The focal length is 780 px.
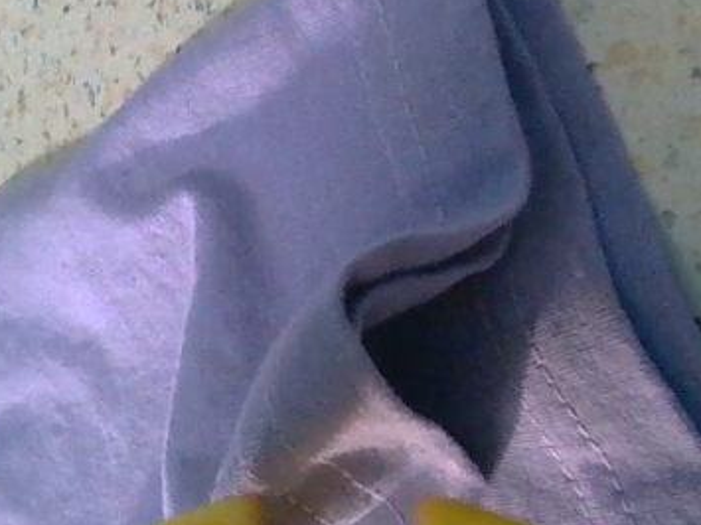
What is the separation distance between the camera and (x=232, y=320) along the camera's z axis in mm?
133

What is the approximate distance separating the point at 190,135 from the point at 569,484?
8.3 centimetres

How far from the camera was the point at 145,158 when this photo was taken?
14.0 cm

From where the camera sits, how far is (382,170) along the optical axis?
11.3cm

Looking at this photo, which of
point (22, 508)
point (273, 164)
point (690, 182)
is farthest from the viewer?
point (22, 508)

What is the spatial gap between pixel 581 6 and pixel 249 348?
0.243 ft

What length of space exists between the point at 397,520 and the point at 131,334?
0.069 meters

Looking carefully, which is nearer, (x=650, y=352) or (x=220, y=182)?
(x=650, y=352)

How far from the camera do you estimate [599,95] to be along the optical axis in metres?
0.103

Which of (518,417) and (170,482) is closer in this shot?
(518,417)

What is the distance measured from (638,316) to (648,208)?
14 mm

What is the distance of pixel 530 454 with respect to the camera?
0.113m

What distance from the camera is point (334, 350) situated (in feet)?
0.320

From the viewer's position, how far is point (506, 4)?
0.106m

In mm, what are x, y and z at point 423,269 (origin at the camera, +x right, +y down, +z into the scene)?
(10, 1, 103)

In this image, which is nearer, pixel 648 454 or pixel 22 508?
pixel 648 454

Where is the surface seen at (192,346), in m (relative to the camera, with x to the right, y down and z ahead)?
(-0.028, 0.015, 0.138)

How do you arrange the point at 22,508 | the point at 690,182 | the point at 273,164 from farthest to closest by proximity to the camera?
1. the point at 22,508
2. the point at 273,164
3. the point at 690,182

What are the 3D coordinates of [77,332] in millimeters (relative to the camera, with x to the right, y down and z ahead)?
(-59, 15, 165)

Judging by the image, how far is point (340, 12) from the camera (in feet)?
0.368

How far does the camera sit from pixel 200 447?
0.443 ft

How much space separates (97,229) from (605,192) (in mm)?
94

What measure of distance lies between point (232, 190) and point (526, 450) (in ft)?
0.207
